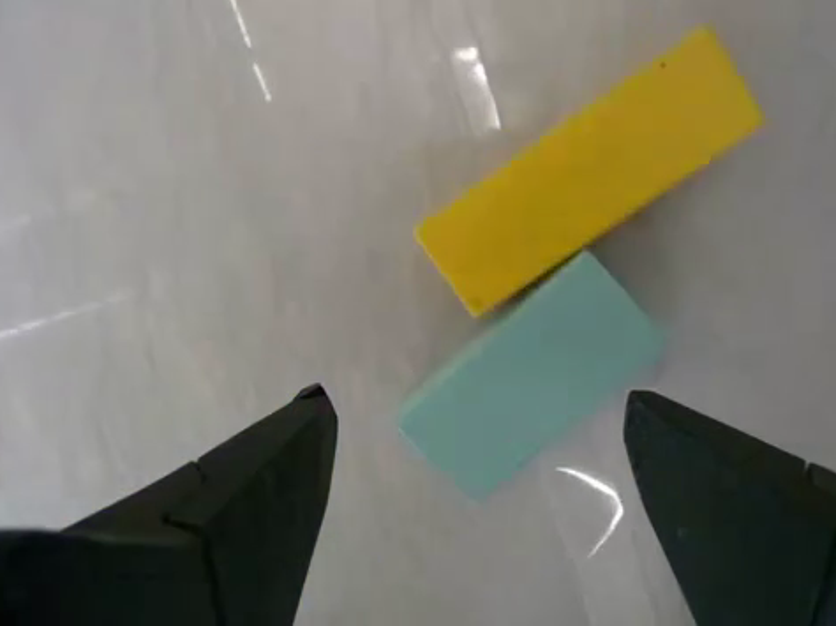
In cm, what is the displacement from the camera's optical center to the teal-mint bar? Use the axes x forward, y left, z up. (14.2, -3.2, -1.0)
